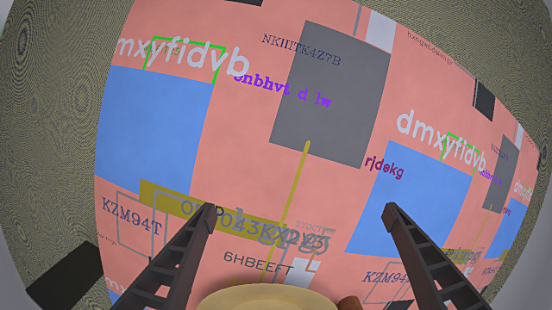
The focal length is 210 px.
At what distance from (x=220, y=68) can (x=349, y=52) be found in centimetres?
11.6

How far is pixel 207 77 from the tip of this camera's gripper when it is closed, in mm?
135

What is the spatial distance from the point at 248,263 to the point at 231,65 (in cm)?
19.5

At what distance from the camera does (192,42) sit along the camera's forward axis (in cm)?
16.4

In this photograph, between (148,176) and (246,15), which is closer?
(246,15)

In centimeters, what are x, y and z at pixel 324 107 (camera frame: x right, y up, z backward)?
(4.2, 4.1, -17.7)

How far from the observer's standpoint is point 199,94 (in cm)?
17.2

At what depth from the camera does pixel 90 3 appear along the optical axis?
0.90 m

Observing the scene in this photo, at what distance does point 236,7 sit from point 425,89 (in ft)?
0.66

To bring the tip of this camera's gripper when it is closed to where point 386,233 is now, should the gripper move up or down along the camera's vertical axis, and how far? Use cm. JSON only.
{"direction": "down", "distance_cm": 5.3}

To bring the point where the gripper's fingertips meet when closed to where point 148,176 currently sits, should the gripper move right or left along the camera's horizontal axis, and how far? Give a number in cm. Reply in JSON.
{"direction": "left", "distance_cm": 14.1}

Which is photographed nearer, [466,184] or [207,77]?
[207,77]

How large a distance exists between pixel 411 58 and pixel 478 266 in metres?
0.39

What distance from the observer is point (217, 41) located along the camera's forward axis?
0.540 feet

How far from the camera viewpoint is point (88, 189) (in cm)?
115.3

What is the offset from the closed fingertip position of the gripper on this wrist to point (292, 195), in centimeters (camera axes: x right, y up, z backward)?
(0.0, -0.3, -7.1)

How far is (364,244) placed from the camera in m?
0.20

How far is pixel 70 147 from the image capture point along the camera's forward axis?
1.09m

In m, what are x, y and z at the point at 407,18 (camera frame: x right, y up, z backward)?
(0.861, 0.895, -1.002)

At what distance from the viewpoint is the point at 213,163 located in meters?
0.18

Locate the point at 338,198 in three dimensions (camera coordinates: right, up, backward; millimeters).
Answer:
(59, -41, -191)

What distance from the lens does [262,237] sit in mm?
196

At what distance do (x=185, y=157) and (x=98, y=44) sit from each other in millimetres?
1609

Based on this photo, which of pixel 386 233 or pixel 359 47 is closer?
pixel 359 47
